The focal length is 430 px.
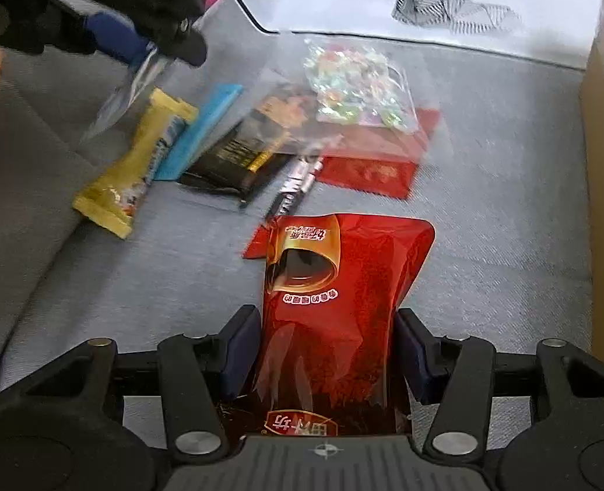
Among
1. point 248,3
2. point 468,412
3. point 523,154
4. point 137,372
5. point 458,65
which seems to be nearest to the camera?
point 468,412

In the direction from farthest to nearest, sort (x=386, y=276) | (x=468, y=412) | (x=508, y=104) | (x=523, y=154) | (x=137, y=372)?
1. (x=508, y=104)
2. (x=523, y=154)
3. (x=386, y=276)
4. (x=137, y=372)
5. (x=468, y=412)

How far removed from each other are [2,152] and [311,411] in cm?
21.0

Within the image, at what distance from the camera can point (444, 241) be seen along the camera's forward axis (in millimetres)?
213

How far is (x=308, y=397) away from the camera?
110 mm

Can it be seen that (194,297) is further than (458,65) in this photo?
No

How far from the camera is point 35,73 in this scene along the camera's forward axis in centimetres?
20.0

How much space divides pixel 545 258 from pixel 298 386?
153mm

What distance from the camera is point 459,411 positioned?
0.07 meters

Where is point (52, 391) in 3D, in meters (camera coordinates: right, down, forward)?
(-0.051, 0.030, 0.075)

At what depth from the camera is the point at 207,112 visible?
1.020 ft

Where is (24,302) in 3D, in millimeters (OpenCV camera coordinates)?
(-159, 35, 212)

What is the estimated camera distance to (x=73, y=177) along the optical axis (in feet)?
0.80

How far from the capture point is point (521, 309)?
18.4cm

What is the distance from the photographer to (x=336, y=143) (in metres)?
0.25

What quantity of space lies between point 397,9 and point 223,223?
0.27m

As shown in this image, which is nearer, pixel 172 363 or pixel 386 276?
pixel 172 363

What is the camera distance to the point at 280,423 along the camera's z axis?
0.11 metres

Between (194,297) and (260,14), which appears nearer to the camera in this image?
(194,297)

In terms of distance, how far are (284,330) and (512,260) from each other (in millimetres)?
136

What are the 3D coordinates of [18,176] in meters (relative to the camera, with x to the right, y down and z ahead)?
(-0.162, -0.036, 0.208)

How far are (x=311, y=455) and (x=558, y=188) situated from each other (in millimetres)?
229
